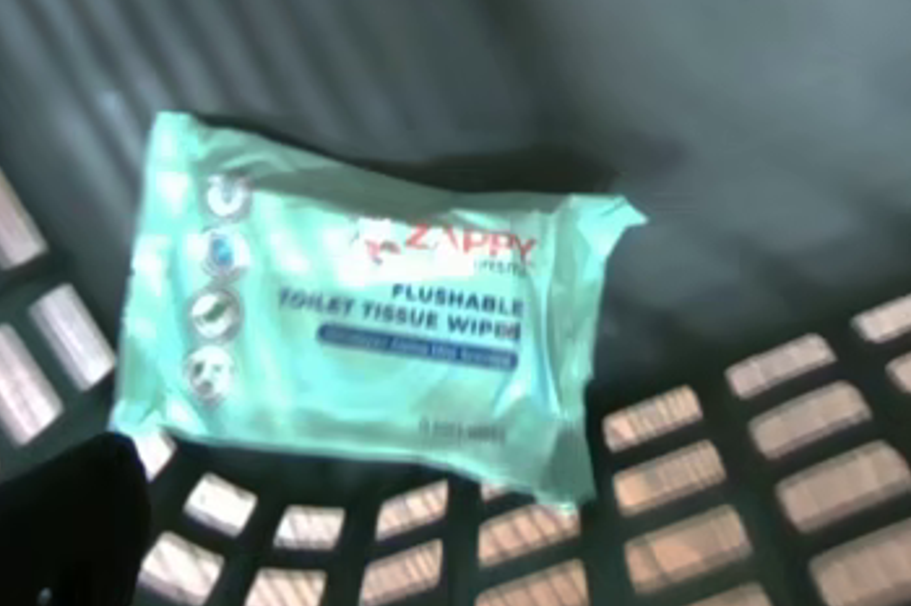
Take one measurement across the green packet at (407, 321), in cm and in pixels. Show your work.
True size: about 12.2 cm
Opposite edges: (130, 269), (591, 356)
Apparent size = sqrt((591 - 130)^2 + (356 - 269)^2) = 469 px
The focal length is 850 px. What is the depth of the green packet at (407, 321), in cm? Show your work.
Depth = focal length * true size / apparent size = 850 * 12.2 / 469 = 22.1 cm
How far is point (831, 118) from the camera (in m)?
0.229
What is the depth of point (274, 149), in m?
0.221
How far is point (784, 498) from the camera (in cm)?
18.0
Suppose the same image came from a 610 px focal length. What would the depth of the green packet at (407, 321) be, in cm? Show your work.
Depth = focal length * true size / apparent size = 610 * 12.2 / 469 = 15.9 cm
